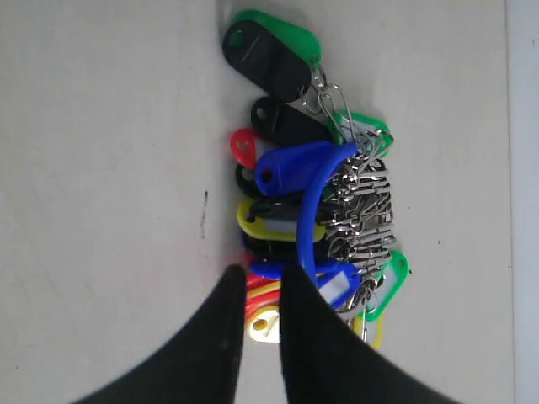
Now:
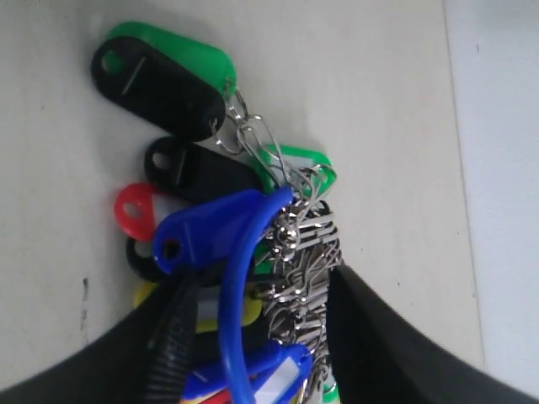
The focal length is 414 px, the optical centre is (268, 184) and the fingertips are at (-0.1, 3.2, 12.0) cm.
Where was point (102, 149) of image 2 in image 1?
[224, 101]
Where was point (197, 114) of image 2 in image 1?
[290, 81]
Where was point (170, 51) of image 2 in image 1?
[275, 32]
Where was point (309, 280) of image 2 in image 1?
[362, 221]
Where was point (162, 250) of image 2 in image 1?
[260, 177]
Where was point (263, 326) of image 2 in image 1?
[324, 247]
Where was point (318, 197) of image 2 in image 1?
[376, 155]
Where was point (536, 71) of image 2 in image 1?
out of view
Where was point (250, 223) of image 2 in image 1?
[323, 164]
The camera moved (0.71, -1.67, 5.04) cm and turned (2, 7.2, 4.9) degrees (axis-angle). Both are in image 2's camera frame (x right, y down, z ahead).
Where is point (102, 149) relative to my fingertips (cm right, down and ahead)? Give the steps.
Same point in image 1: (224, 101)
Lens distortion: small
Without the rotation = (224, 101) rotated by (-2, -7.2, -4.9) degrees = (164, 121)
Shift in x = 164 − 102 = 62 px
Pixels from centre = 164 − 268 = -104 px
Depth = (focal length × move right − pixels from centre × move ahead) ÷ shift = (414 × 0.71 − (-104) × 5.04) ÷ 62 = (293.94 − (-524.16)) ÷ 62 = 818.1 ÷ 62 = 13.2 cm
Right of the camera = (x − centre x) × depth ÷ focal length = (102 − 268) × 13.2 ÷ 414 = -5.3 cm
Down from the camera = (y − centre y) × depth ÷ focal length = (149 − 184) × 13.2 ÷ 414 = -1.1 cm
From the fingertips = (right, down, depth) − fingertips = (-5.3, -1.1, 13.2) − (-0.1, 3.2, 12.0) = (-5.2, -4.3, 1.2) cm
Between the fingers? no
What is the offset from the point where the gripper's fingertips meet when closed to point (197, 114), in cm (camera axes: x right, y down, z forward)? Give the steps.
Same point in image 1: (290, 81)
Lens distortion: small
Without the rotation = (290, 81) rotated by (-2, -7.2, -4.9) degrees = (230, 97)
Shift in x = 230 − 197 = 33 px
Pixels from centre = 230 − 268 = -38 px
Depth = (focal length × move right − pixels from centre × move ahead) ÷ shift = (414 × 0.71 − (-38) × 5.04) ÷ 33 = (293.94 − (-191.52)) ÷ 33 = 485.46 ÷ 33 = 14.7 cm
Right of the camera = (x − centre x) × depth ÷ focal length = (197 − 268) × 14.7 ÷ 414 = -2.5 cm
Down from the camera = (y − centre y) × depth ÷ focal length = (114 − 184) × 14.7 ÷ 414 = -2.5 cm
From the fingertips = (right, down, depth) − fingertips = (-2.5, -2.5, 14.7) − (-0.1, 3.2, 12.0) = (-2.4, -5.7, 2.7) cm
Between the fingers? no
